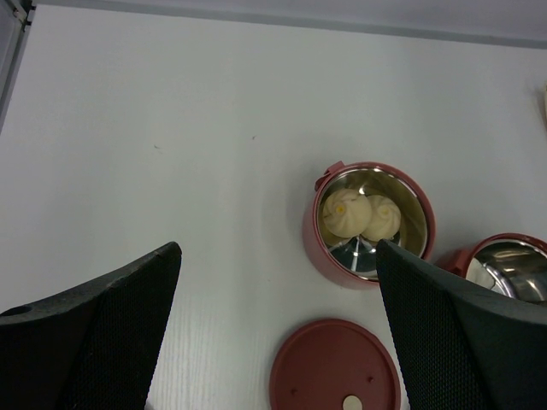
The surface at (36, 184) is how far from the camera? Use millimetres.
412 millimetres
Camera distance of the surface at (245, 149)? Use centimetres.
45.7 centimetres
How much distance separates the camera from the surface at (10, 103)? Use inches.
17.5 inches
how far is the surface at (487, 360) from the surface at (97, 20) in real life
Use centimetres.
62.0 centimetres
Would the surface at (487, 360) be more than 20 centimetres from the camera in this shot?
no
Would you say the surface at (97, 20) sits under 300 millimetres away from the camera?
no
